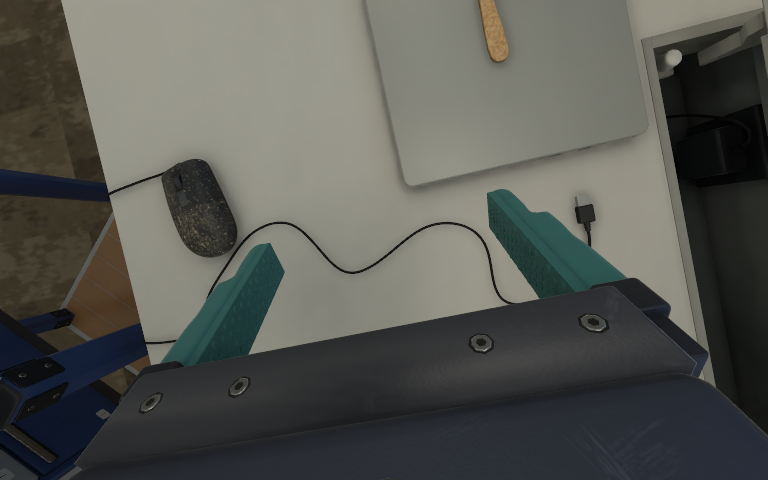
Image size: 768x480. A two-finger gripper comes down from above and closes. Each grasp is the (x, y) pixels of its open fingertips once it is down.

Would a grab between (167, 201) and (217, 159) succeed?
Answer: Yes

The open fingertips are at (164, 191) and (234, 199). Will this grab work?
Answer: Yes

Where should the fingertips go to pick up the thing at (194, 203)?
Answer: [[195, 257], [237, 195]]

